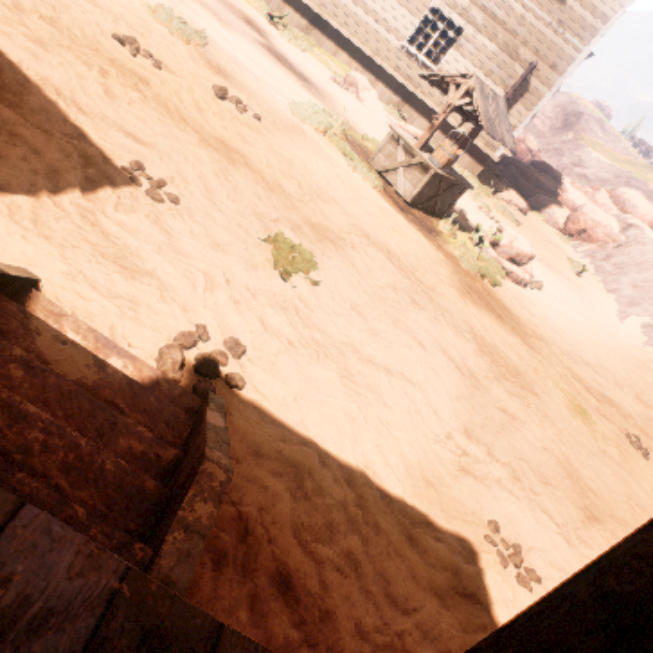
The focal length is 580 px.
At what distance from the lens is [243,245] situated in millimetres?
4866

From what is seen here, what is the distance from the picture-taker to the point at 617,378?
1028 centimetres

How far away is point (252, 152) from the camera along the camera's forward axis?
6.65m

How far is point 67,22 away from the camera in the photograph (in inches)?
241

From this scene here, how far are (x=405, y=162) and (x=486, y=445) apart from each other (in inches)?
252

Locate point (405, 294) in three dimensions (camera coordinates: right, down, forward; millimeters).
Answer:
(912, -386, 6469)

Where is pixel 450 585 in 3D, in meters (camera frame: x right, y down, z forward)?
(0.72, 1.47, 3.42)

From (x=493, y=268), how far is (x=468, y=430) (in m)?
6.11

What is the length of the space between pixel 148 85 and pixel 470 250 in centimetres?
640

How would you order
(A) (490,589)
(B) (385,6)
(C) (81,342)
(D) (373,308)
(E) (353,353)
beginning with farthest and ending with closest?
(B) (385,6) > (D) (373,308) > (E) (353,353) > (A) (490,589) > (C) (81,342)

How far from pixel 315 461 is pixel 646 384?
9.66 m

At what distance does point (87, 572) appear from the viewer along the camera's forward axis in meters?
1.27

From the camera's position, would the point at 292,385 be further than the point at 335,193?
No

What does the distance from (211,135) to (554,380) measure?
5461mm

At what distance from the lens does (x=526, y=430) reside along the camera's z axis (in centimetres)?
573

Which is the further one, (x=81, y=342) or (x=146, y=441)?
(x=81, y=342)

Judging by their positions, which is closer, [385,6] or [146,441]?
[146,441]

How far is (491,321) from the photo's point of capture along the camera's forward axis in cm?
786

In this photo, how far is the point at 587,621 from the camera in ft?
3.11

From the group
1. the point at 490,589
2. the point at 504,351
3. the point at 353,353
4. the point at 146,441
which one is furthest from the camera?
the point at 504,351

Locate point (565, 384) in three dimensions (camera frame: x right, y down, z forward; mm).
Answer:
(3390, 784, 8078)

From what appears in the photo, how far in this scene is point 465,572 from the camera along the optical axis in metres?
3.56

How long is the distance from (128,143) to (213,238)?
1.24 m
